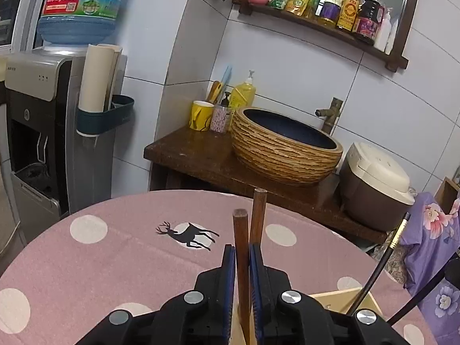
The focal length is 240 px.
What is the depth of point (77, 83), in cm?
46.0
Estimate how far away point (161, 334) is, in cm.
5.8
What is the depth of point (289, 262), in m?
0.438
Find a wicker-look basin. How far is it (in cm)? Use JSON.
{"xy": [284, 149], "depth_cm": 63.2}
